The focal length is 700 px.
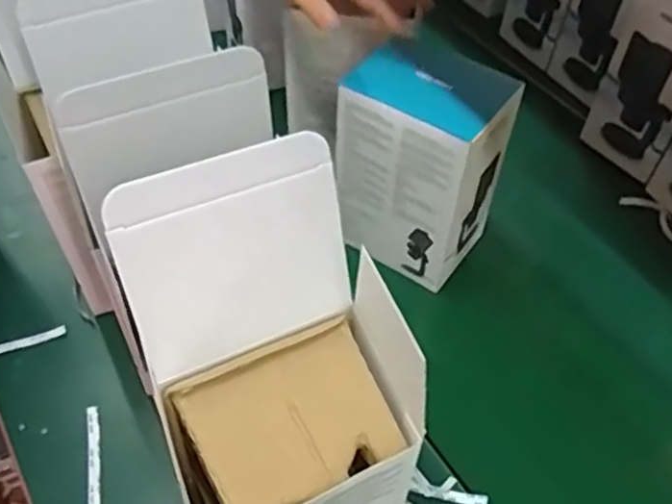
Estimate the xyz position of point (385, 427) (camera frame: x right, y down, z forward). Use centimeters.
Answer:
(3.3, 11.7, 46.8)

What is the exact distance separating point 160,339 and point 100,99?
15.9 centimetres

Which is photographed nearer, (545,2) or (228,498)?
(228,498)

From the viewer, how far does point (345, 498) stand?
0.45 m

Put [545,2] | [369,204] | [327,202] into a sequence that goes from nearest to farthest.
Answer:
[327,202] < [369,204] < [545,2]

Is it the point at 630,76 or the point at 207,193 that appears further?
the point at 630,76

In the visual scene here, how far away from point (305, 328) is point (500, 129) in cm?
31.6

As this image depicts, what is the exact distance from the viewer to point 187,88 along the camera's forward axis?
1.547 ft

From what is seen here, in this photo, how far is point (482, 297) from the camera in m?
1.34

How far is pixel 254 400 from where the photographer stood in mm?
467

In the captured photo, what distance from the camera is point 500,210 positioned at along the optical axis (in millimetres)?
1270

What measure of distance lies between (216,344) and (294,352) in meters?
0.06

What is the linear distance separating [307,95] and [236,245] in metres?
0.45

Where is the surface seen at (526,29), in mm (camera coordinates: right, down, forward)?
(291, -340, 1071)

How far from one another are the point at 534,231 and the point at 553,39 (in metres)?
0.36

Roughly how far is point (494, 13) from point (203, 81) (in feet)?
2.71

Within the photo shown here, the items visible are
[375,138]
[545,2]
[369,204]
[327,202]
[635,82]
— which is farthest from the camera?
[545,2]

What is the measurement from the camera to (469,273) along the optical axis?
53.22 inches

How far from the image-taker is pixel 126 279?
0.42 metres

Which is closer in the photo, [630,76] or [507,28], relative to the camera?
[630,76]

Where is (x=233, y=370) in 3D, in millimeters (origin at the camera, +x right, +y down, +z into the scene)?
(-69, 80, 471)

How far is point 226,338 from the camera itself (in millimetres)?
464

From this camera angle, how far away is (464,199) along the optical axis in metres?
0.71
